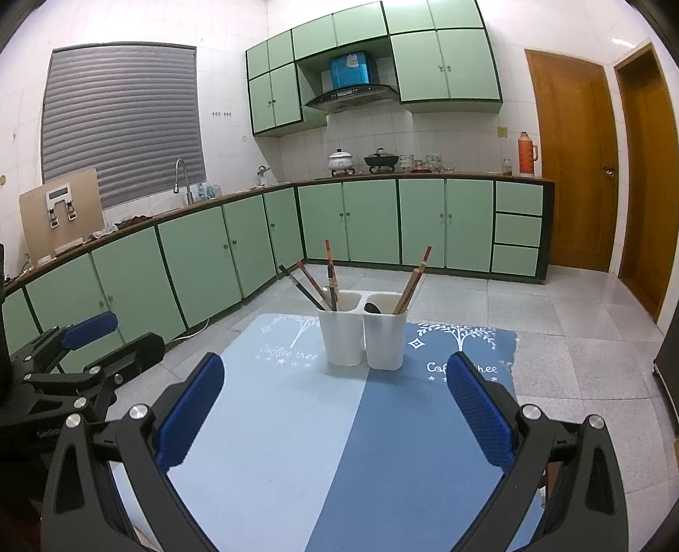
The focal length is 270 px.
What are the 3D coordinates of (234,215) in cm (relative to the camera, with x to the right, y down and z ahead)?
(-72.6, -42.1, 174.7)

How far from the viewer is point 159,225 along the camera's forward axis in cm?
128.3

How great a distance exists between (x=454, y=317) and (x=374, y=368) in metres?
1.192

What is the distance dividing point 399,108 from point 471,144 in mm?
738

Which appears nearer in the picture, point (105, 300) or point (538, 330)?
point (105, 300)

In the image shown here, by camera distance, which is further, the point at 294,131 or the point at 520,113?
the point at 294,131

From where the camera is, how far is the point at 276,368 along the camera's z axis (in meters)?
0.492

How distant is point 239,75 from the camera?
2.100m

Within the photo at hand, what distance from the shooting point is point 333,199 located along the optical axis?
2.241 metres

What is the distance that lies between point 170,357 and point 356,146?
2402 millimetres

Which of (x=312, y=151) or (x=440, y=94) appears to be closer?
(x=440, y=94)

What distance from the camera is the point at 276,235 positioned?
7.226 ft

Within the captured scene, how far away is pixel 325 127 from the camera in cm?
252.6

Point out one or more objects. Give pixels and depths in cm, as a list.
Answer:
- blue two-tone mat [300,433]: 34.8 cm
- white two-compartment utensil holder [358,339]: 45.9 cm
- dark spoon [373,307]: 42.3 cm

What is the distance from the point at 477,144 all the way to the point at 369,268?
4.906 feet

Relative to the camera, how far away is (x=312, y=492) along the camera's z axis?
0.254m

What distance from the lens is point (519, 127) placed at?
169.2 cm

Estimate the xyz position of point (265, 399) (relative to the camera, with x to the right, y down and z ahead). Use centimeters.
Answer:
(-12.6, 21.0, 41.7)
